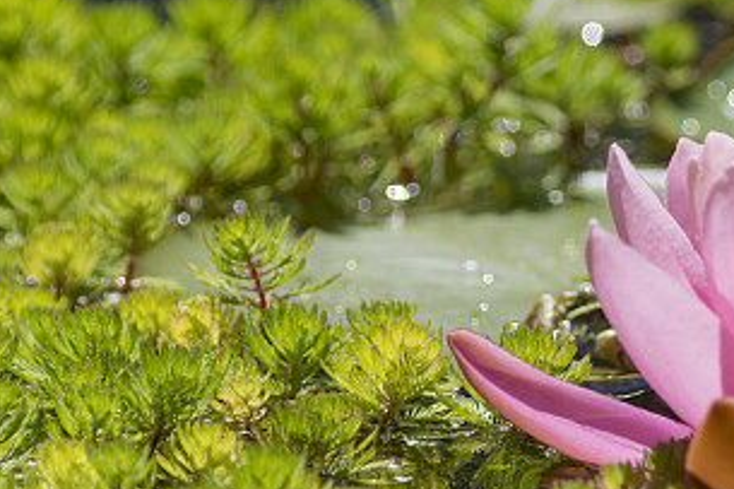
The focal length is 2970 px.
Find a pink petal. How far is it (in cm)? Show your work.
Position in the image: (559, 408)
Endpoints: (451, 352), (675, 442)
Span in the image = √((675 - 451)² + (442 - 352)²) = 241 px
True span ≈ 4.4 cm
Depth = focal length × true span / span in the image = 2970 × 4.4 / 241 = 54.2 cm
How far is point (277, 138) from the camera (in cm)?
68.7
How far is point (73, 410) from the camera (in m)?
0.537
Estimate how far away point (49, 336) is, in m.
0.557
